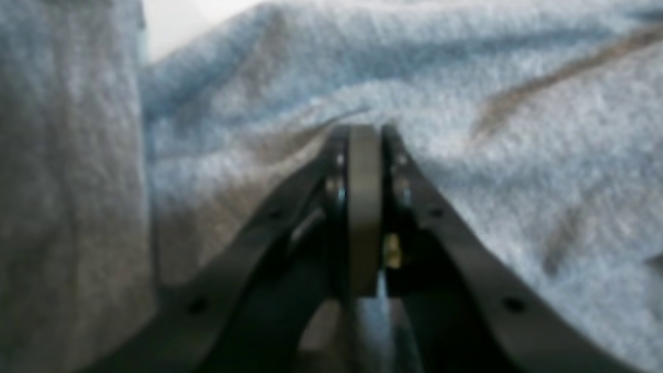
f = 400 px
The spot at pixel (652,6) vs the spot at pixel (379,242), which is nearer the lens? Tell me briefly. the spot at pixel (379,242)
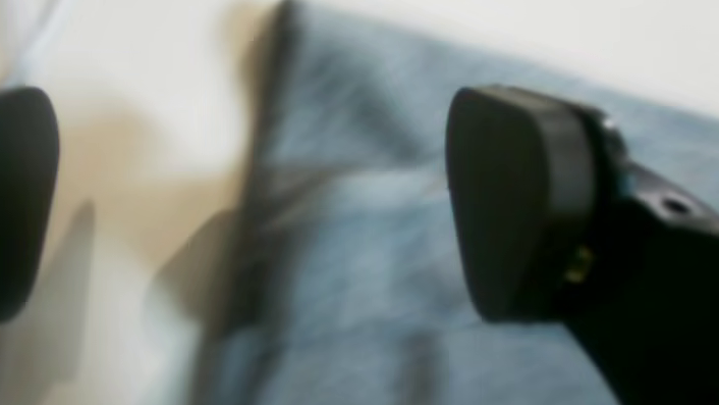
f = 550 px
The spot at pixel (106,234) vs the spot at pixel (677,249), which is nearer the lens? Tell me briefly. the spot at pixel (677,249)
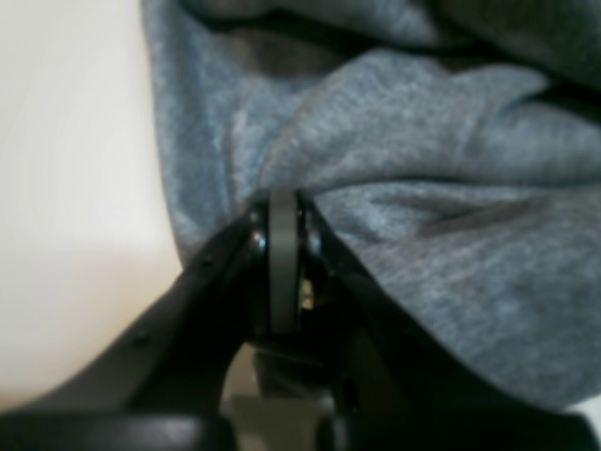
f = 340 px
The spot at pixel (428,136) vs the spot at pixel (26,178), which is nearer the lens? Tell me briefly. the spot at pixel (428,136)
